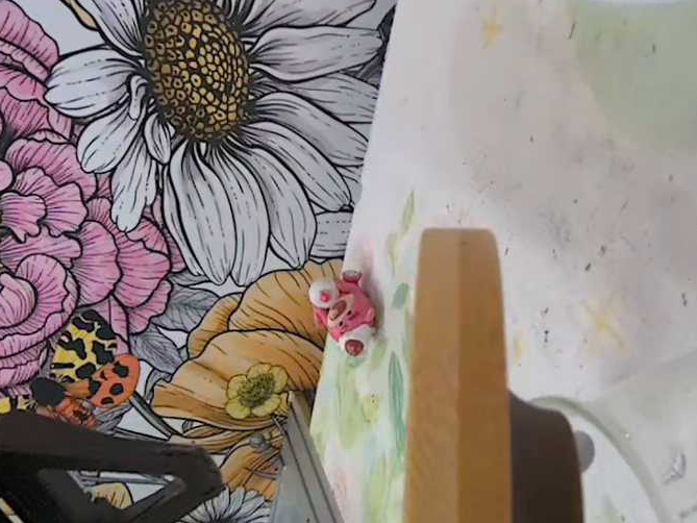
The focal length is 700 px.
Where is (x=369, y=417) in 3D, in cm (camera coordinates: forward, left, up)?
(52.1, -1.9, -11.0)

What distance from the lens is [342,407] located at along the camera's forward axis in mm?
576

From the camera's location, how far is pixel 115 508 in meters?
0.276

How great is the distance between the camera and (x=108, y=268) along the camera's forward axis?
0.615 meters

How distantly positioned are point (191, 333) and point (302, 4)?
0.285 m

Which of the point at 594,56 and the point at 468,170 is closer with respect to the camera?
the point at 594,56

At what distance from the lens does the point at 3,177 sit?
0.569 m

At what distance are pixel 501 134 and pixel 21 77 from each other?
0.360 meters

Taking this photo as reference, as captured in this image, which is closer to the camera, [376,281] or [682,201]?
[682,201]

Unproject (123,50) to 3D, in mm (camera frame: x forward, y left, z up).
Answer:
(556, 161, 145)

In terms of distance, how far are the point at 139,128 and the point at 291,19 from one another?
14.3 centimetres

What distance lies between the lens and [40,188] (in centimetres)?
57.8

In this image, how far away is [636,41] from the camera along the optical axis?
0.924 feet

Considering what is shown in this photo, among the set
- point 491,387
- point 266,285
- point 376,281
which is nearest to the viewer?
point 491,387

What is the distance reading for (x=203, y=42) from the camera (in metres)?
0.568

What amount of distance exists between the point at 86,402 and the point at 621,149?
0.529 meters

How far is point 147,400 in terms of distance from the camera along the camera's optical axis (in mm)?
672

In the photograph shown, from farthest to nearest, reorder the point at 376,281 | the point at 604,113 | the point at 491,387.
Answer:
the point at 376,281 → the point at 604,113 → the point at 491,387

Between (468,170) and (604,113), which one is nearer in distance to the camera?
(604,113)

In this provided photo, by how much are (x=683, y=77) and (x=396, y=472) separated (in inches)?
12.17

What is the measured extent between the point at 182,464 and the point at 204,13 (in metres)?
0.396

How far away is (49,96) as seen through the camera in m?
0.555

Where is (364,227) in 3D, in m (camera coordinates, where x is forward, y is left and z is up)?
(0.560, -0.016, 0.023)
